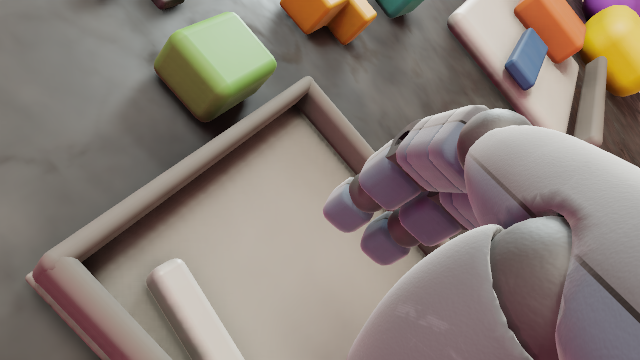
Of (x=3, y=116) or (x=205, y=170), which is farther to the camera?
(x=205, y=170)

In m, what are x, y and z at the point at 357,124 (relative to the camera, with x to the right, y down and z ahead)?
(0.025, -0.037, 0.332)

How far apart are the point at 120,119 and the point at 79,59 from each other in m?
0.033

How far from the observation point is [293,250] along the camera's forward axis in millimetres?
243

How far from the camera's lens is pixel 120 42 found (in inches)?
9.45

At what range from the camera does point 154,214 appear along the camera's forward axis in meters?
0.205

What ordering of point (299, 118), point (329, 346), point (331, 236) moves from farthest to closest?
point (299, 118), point (331, 236), point (329, 346)

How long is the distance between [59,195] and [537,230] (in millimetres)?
175

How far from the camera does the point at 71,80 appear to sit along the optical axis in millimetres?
214

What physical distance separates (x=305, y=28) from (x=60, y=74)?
0.172 meters

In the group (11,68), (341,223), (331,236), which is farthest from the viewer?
(331,236)

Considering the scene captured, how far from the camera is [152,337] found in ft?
0.596

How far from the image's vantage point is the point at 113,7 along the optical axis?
0.248 m

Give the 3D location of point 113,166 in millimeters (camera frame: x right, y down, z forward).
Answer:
(-86, -6, 207)

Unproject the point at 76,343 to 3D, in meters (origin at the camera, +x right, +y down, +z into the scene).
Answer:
(-0.083, 0.056, 0.168)

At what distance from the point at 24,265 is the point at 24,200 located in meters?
0.025

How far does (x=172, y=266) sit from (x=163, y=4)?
151 millimetres

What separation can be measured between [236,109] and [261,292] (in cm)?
10.2

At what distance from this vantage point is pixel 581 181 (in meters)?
0.073

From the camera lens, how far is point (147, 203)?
0.185m

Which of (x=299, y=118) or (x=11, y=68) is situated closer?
(x=11, y=68)

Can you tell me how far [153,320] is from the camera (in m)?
0.185

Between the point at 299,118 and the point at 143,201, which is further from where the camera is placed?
the point at 299,118
